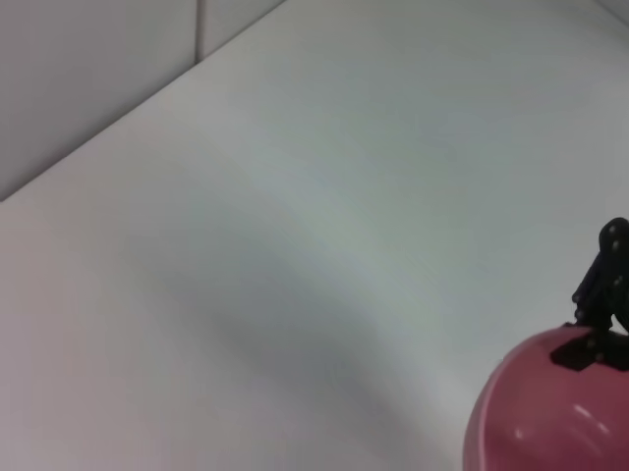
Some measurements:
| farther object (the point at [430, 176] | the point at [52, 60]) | The point at [430, 176] |
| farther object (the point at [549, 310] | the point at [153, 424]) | The point at [549, 310] |
